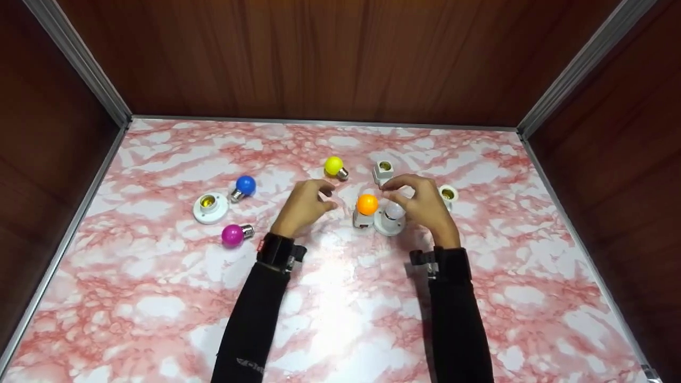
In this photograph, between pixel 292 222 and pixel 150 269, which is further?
pixel 150 269

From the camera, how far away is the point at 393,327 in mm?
526

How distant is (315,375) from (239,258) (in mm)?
258

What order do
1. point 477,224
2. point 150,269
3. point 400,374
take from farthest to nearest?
1. point 477,224
2. point 150,269
3. point 400,374

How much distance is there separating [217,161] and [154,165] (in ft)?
0.479

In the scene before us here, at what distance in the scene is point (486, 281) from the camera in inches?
23.16

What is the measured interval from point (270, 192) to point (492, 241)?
52.9 cm

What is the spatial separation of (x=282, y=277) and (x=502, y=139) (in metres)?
0.751

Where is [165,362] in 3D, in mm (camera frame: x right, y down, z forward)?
(-284, 280, 468)

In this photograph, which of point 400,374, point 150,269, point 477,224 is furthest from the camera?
point 477,224

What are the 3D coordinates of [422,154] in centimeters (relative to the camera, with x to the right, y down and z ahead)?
(24.1, -11.0, 77.4)

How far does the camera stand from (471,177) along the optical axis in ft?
2.436

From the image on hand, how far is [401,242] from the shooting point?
624 millimetres

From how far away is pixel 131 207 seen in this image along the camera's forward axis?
24.24 inches

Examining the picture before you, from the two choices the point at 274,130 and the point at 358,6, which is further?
the point at 274,130

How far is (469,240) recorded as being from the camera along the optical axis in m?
0.639

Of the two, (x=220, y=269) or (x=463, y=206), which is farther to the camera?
(x=463, y=206)

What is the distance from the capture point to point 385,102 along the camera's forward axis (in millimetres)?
806

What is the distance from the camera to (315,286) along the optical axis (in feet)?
1.823

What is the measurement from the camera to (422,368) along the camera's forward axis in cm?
49.6

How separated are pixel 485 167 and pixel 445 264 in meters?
0.414

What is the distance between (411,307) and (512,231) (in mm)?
323

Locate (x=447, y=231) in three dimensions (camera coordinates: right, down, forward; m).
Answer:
(0.198, 0.066, 0.491)
